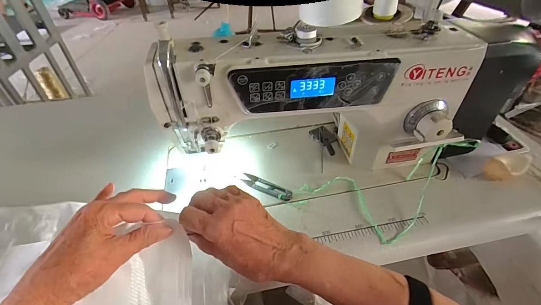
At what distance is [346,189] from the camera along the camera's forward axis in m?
0.438

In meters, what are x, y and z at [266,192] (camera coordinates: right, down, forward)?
(-0.006, 0.063, 0.440)

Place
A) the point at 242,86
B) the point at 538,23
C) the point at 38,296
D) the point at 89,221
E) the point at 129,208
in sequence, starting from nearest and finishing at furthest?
the point at 38,296, the point at 89,221, the point at 129,208, the point at 242,86, the point at 538,23

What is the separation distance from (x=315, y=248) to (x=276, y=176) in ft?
0.647

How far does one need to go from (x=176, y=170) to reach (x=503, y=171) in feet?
1.712

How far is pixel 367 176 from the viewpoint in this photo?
17.90 inches

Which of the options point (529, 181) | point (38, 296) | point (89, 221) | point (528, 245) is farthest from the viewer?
point (528, 245)

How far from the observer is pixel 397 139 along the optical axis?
0.407m

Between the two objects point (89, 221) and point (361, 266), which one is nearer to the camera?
point (89, 221)

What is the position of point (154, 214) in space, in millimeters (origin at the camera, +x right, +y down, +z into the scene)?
(-117, 63, 286)

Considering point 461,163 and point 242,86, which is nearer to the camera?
point 242,86

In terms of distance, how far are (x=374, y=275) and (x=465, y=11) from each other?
2.510m

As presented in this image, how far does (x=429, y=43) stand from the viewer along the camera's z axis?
1.121 feet

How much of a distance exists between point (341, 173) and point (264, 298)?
606 mm

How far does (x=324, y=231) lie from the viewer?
39.3 cm

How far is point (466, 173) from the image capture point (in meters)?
0.442

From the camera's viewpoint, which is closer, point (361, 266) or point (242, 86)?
point (361, 266)

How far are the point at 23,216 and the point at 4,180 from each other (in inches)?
14.55

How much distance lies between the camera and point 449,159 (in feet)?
1.506

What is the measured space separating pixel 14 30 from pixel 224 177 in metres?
1.595

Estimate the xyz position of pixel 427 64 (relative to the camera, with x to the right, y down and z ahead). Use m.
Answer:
(0.199, -0.111, 0.343)

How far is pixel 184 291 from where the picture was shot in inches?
11.66

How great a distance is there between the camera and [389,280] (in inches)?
10.79
